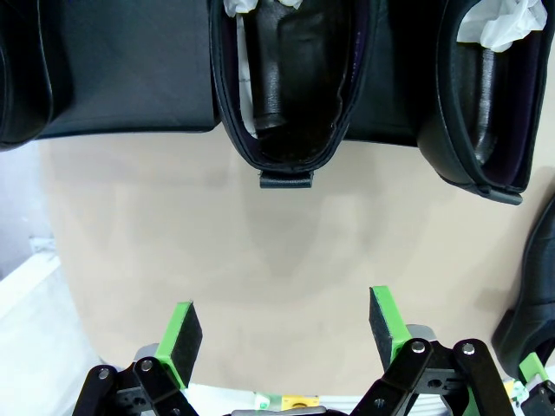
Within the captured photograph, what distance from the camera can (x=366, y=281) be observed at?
1.095 feet

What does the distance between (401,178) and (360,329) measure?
0.19 m

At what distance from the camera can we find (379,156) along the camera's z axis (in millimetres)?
284

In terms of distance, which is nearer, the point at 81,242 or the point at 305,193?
the point at 305,193

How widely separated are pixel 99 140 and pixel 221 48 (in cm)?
23.3

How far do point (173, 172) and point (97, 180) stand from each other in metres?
0.10

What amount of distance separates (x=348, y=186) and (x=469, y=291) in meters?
0.21

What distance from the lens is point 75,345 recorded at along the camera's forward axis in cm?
120.1

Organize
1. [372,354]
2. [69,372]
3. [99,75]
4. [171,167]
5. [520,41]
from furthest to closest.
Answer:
[69,372], [372,354], [171,167], [99,75], [520,41]

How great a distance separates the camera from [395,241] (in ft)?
1.03

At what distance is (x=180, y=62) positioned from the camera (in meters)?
0.20

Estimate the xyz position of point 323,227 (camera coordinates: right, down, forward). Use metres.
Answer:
(0.044, 0.014, 0.314)

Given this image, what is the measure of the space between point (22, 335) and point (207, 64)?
1.39m

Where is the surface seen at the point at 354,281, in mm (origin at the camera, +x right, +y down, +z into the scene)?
(83, 75, 335)

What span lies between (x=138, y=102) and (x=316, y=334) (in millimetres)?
318

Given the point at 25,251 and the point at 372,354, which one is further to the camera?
the point at 25,251

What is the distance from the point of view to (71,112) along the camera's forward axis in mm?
221

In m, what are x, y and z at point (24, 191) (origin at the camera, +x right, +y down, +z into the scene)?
(-1.451, -0.127, 1.376)

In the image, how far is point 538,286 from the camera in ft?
0.91

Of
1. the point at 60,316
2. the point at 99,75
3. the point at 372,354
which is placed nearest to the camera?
the point at 99,75

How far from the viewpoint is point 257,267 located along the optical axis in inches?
13.21

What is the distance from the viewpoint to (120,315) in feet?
1.25
